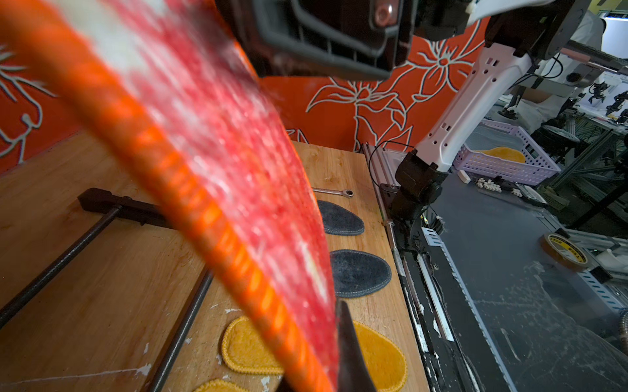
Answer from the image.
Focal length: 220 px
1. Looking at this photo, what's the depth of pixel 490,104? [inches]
14.0
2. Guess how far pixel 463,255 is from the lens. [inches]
18.7
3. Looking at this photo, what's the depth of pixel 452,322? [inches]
14.1
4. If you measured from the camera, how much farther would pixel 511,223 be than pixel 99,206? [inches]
9.3
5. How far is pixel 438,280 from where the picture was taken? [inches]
16.3
